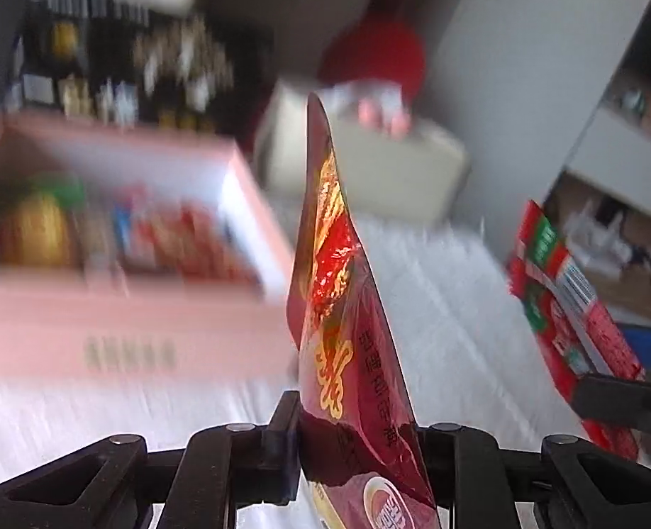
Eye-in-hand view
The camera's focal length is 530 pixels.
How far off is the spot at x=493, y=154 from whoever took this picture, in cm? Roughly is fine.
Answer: about 121 cm
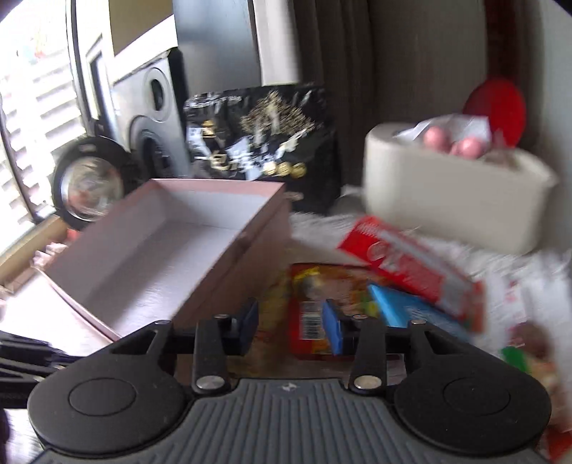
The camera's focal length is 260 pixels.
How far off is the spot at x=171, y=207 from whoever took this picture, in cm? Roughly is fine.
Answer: about 33 cm
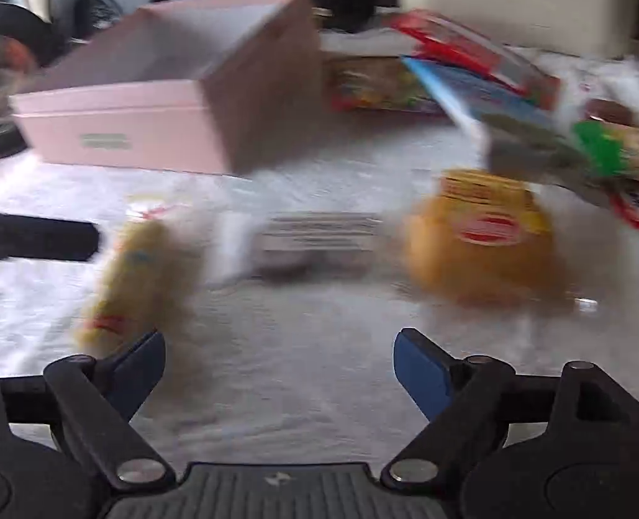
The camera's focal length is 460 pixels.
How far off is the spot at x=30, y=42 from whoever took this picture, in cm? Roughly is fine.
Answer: about 102 cm
